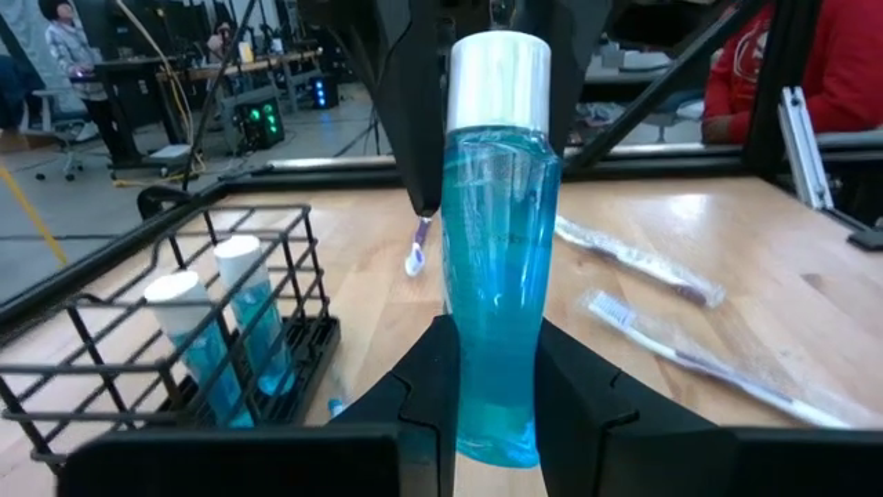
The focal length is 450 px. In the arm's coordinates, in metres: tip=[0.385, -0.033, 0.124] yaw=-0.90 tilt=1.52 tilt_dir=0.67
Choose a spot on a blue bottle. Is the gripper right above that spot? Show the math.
Blue bottle: at (501, 159)
Going straight down, the gripper lands at: (486, 330)
Gap right in the picture ≈ 0.004 m
Gap up in the picture ≈ -0.002 m
Picture right, in the arm's axes = (cos(yaw), sin(yaw)) = (cos(-0.90), sin(-0.90)) = (0.622, -0.783)
Picture up, in the arm's axes = (-sin(yaw), cos(yaw)) = (0.783, 0.622)
Move = gap right · picture right + gap up · picture up = 0.004 · (0.622, -0.783) + (-0.002) · (0.783, 0.622) = (0.001, -0.004) m
Goal = tip + move = (0.385, -0.033) + (0.001, -0.004) = (0.386, -0.037) m
Length of the move = √(0.001² + (-0.004)²) = 0.004 m
Lined up (within 0.02 m)? 0.004 < 0.02, so yes
